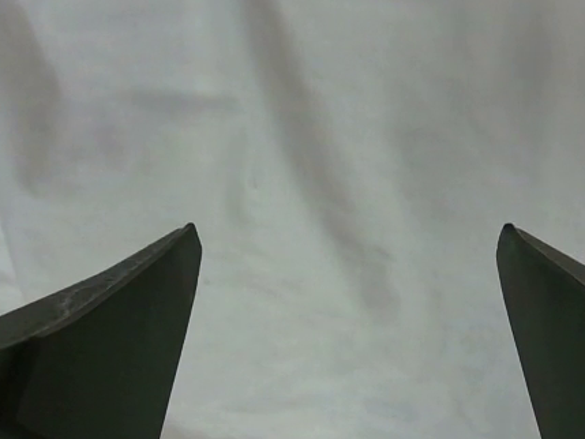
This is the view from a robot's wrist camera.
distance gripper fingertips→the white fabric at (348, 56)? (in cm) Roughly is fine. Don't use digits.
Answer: Twelve centimetres
